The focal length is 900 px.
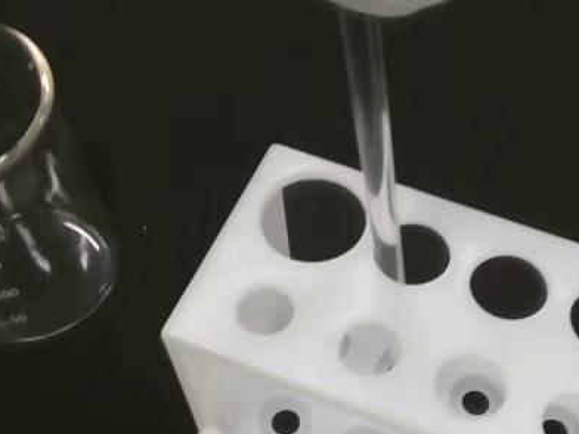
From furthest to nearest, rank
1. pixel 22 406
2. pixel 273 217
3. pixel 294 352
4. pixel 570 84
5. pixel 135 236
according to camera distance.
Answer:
pixel 570 84 → pixel 135 236 → pixel 22 406 → pixel 273 217 → pixel 294 352

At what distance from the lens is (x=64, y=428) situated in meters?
0.33

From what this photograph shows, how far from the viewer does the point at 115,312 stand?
358 mm

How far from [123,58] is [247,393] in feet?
0.67

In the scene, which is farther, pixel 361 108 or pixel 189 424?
pixel 189 424

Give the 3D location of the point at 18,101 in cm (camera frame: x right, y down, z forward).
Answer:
(-9.3, -4.0, 32.4)

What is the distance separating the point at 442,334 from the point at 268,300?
0.05 m

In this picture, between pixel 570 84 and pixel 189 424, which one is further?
pixel 570 84

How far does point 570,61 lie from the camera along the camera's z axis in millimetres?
414

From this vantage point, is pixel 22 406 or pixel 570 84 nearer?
pixel 22 406

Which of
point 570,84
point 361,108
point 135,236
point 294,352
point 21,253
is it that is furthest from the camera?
point 570,84

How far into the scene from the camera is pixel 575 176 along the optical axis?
1.240 feet

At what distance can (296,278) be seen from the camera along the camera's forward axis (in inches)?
9.83

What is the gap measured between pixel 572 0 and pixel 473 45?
5.7 cm

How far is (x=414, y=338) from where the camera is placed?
23.8 centimetres

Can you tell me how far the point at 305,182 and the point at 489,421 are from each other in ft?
0.31

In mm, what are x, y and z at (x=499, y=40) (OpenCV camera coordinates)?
(99, -83, 425)

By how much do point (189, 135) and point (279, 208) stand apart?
0.14m

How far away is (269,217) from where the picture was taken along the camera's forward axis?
0.27 meters

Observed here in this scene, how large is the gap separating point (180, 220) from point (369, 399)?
172mm

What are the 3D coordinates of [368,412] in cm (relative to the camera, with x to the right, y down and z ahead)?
(2.0, 5.0, 22.8)

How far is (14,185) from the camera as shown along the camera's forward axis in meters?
0.28

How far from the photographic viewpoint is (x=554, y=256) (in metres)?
0.25
